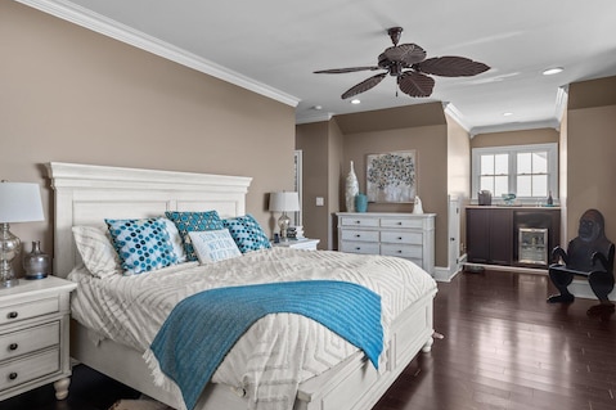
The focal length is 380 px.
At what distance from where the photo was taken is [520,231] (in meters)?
6.77

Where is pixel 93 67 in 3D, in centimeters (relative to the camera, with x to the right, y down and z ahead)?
(-168, -108, 296)

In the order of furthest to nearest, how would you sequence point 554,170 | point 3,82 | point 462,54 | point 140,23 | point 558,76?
1. point 554,170
2. point 558,76
3. point 462,54
4. point 140,23
5. point 3,82

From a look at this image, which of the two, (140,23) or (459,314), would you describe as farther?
(459,314)

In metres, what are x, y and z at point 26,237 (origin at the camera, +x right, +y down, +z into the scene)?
(-1.92, 0.22, 2.57)

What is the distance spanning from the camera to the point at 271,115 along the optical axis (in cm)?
489

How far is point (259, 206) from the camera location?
4.68m

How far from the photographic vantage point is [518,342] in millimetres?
3304

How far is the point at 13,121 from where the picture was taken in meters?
2.50

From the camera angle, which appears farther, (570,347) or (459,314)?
(459,314)

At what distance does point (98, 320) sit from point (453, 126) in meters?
5.71

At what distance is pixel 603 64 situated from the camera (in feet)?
13.3

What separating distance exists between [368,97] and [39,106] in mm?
3850

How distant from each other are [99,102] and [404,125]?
4487mm

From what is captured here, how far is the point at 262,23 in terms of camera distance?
305 centimetres

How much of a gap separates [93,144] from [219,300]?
73.8 inches

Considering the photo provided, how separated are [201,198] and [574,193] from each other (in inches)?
179

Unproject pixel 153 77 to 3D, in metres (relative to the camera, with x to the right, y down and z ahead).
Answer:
(-1.38, -1.14, 3.40)

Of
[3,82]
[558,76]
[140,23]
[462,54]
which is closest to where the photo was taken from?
[3,82]

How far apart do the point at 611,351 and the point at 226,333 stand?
3.19 meters

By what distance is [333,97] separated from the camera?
17.2ft

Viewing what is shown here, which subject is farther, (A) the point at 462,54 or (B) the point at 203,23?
(A) the point at 462,54

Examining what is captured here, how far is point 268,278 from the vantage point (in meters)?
2.39
